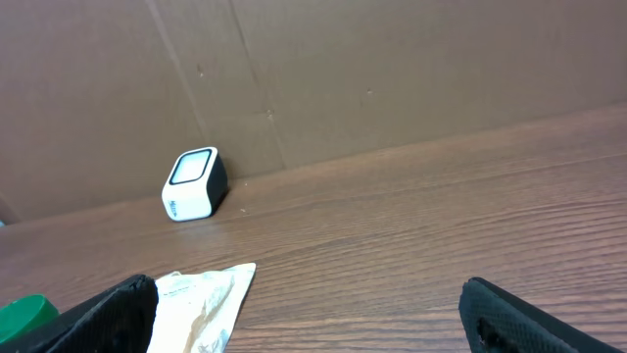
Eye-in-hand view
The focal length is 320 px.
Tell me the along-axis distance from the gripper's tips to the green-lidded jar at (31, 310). 0.142 meters
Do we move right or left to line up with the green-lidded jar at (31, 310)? Left
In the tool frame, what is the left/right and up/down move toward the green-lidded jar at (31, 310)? 0.262 meters left, 0.167 meters down
